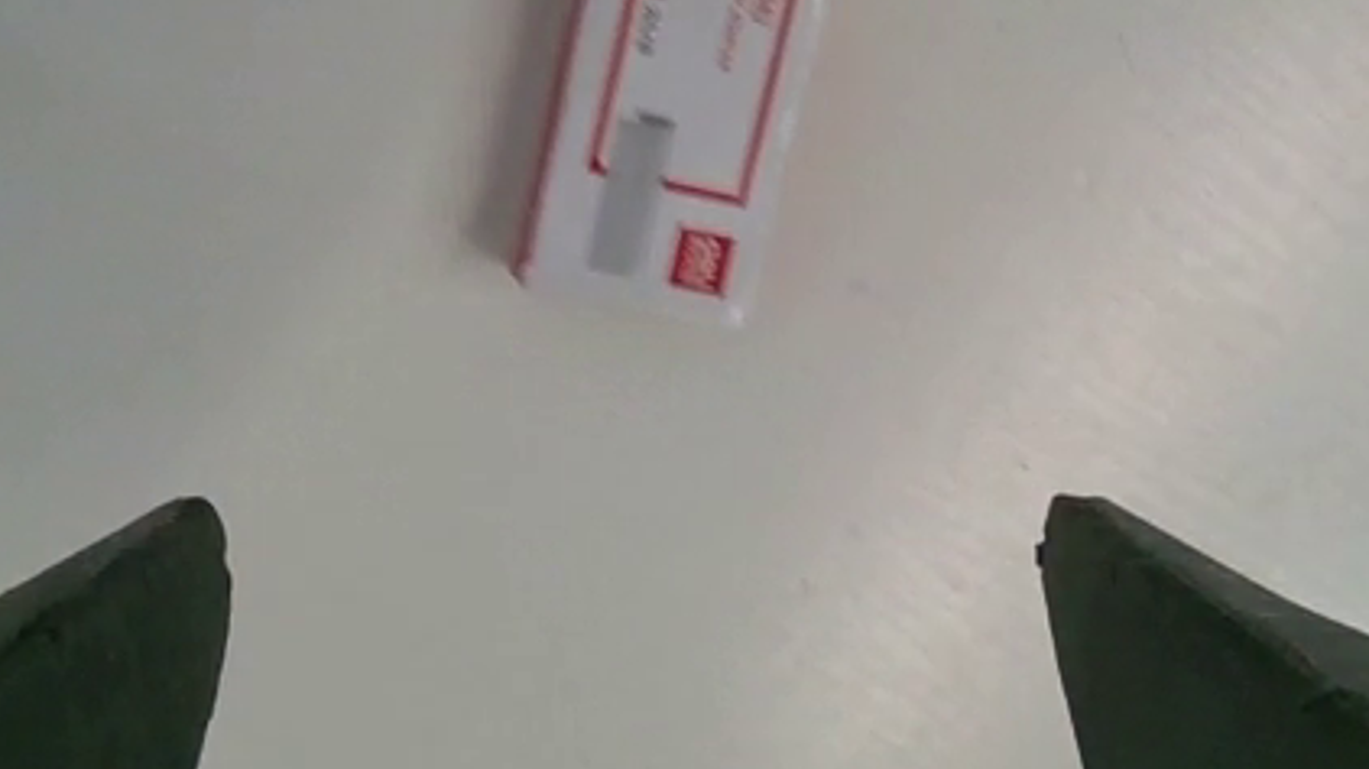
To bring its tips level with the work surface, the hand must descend 0.096 m.
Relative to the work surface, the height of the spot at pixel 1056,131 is 0.000 m.
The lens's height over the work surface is 0.235 m.
